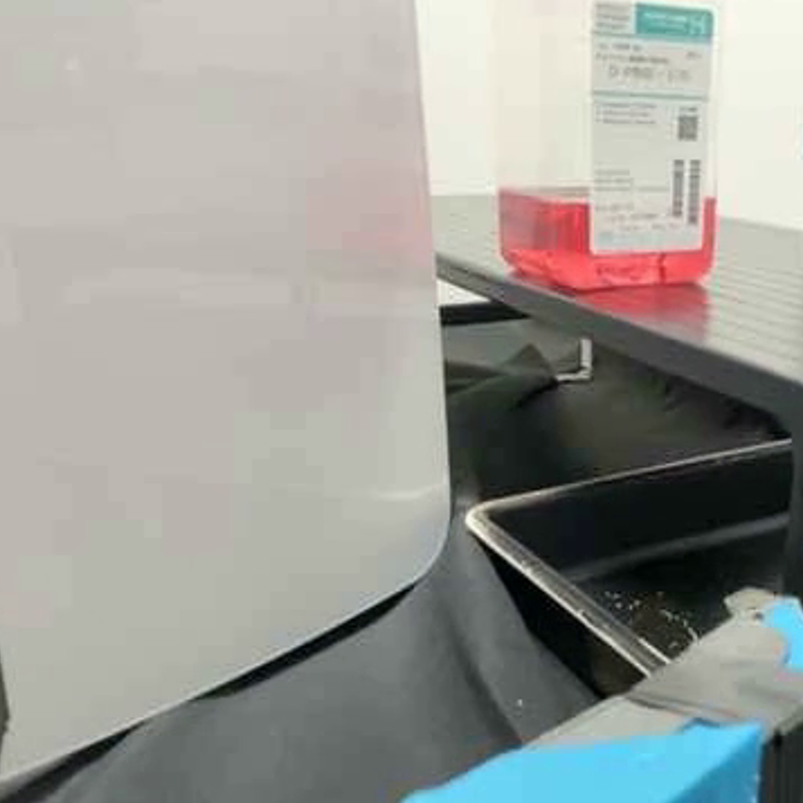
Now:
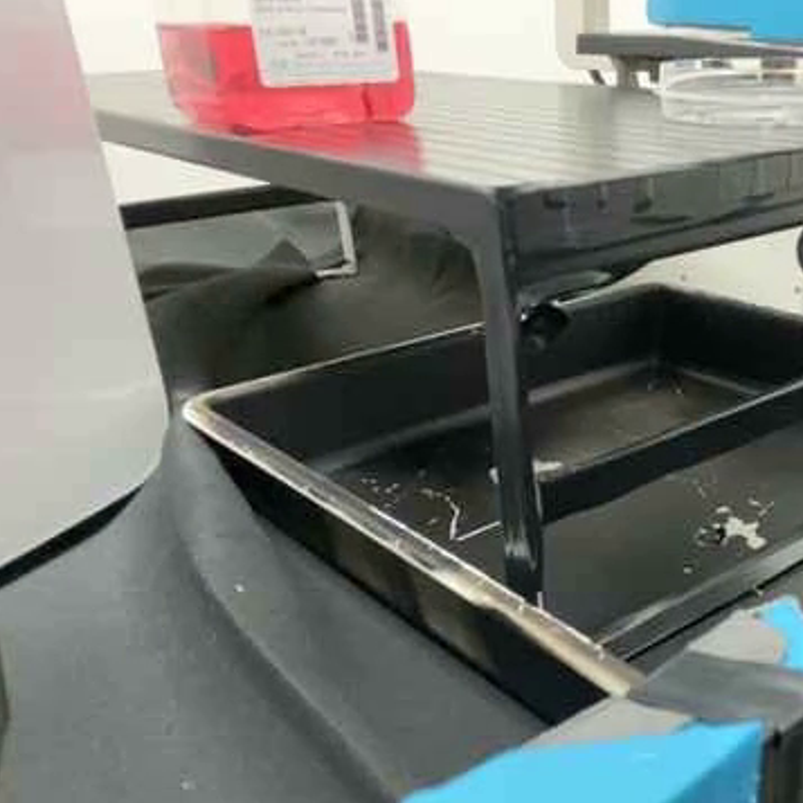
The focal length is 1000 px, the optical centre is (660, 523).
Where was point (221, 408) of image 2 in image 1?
[498, 518]
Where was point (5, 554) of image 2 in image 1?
[306, 633]
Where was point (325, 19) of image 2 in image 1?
[650, 197]
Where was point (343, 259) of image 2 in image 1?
[579, 366]
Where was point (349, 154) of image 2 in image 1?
[671, 326]
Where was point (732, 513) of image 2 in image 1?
out of view
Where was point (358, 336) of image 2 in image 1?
[596, 444]
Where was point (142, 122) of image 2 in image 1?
[471, 269]
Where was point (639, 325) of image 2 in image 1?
out of view
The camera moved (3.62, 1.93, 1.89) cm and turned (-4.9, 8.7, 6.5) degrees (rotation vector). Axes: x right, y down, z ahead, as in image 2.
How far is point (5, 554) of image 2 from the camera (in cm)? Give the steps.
Same point in image 1: (306, 633)
Lens distortion: too large to triangulate
Estimated depth ≈ 37.1 cm
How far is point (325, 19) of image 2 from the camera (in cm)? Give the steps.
Same point in image 1: (650, 197)
Lens distortion: too large to triangulate
Estimated depth ≈ 34.0 cm
